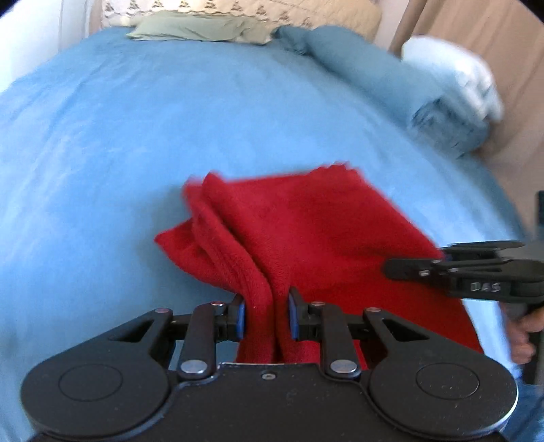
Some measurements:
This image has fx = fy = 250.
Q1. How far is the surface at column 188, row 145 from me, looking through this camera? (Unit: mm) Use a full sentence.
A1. Relative to the camera, the surface at column 188, row 145 sits at a depth of 292 millimeters.

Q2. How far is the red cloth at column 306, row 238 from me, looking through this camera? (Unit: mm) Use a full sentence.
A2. Relative to the camera, the red cloth at column 306, row 238 sits at a depth of 217 millimeters.

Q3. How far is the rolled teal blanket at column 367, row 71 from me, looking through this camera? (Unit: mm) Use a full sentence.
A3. Relative to the camera, the rolled teal blanket at column 367, row 71 sits at a depth of 669 millimeters.

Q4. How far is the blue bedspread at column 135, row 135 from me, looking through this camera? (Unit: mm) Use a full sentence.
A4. Relative to the camera, the blue bedspread at column 135, row 135 sits at a depth of 278 millimeters.

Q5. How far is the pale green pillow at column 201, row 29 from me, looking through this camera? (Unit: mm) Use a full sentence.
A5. Relative to the camera, the pale green pillow at column 201, row 29 sits at a depth of 828 millimeters.

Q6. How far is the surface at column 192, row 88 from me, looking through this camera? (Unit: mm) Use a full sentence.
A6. Relative to the camera, the surface at column 192, row 88 sits at a depth of 423 millimeters.

